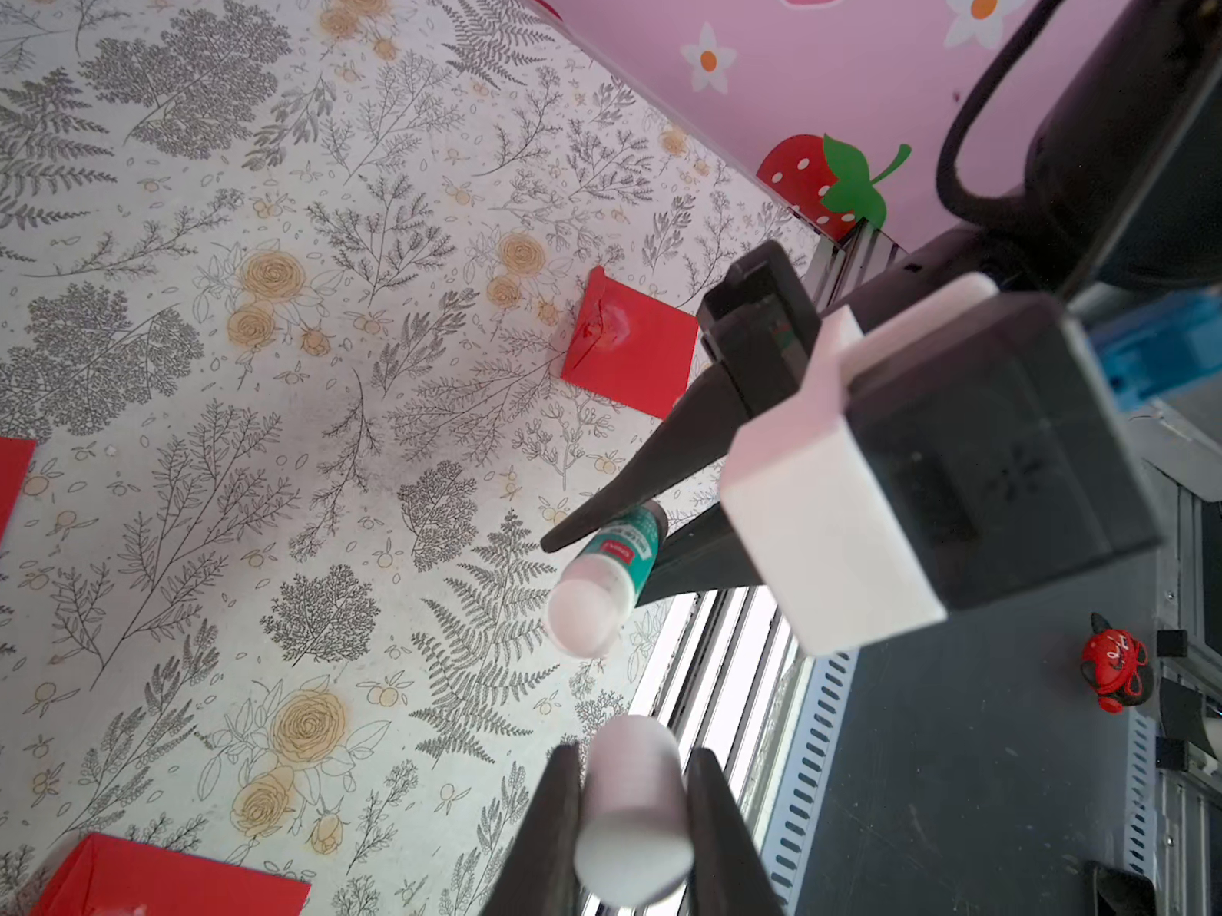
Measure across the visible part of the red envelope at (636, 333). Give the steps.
Actual size ≈ 9.3 cm
Endpoints: (610, 399), (651, 298)
Apparent size = √((651 - 610)² + (399 - 298)²) = 109 px
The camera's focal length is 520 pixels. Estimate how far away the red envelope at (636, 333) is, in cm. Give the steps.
Distance from the camera = focal length · actual size / apparent size = 520 · 9.3 / 109 = 44.4 cm
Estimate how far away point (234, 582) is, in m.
0.292
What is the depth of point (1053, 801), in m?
0.451
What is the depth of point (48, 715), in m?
0.254
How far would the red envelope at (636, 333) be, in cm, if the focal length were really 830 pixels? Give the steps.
Distance from the camera = focal length · actual size / apparent size = 830 · 9.3 / 109 = 70.8 cm
